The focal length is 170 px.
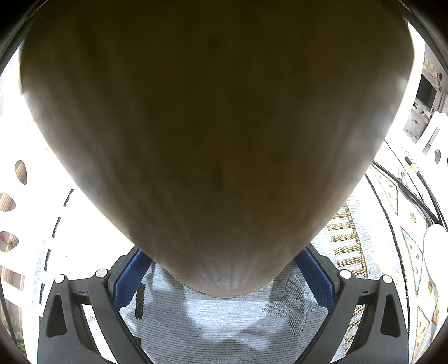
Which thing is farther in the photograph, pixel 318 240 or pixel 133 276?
pixel 318 240

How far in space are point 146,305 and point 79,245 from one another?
8.5 centimetres

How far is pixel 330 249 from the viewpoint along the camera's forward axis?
10.4cm

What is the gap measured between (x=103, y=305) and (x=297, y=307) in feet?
0.352

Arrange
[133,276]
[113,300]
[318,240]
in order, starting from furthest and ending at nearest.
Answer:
[318,240], [133,276], [113,300]

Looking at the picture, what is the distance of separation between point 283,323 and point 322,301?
0.030m

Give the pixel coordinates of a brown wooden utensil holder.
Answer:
(219,139)

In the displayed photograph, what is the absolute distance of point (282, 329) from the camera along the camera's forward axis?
0.245ft

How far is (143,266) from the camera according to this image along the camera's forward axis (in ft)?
0.288

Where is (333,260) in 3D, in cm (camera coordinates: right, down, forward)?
(8.2, 5.3, 9.8)

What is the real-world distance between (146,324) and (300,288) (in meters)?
0.102

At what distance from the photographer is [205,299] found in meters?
0.092

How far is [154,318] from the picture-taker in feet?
0.262

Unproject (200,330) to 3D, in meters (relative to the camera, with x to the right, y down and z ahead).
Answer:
(-0.013, 0.086, 0.077)

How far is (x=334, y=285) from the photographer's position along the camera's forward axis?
0.198ft

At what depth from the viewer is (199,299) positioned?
0.300ft

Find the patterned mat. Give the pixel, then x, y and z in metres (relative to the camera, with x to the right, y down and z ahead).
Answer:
(224, 316), at (0.002, 0.078, 0.083)

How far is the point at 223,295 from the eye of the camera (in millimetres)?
92
